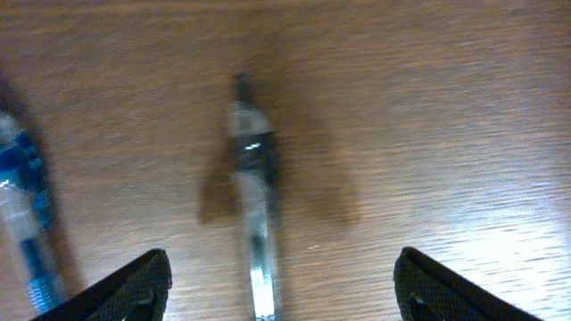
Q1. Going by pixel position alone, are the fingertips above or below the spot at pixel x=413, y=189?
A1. Below

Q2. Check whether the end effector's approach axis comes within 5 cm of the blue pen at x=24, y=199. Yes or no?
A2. No

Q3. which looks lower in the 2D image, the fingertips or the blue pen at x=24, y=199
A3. The fingertips

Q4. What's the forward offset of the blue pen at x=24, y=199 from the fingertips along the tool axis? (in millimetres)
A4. 19 mm

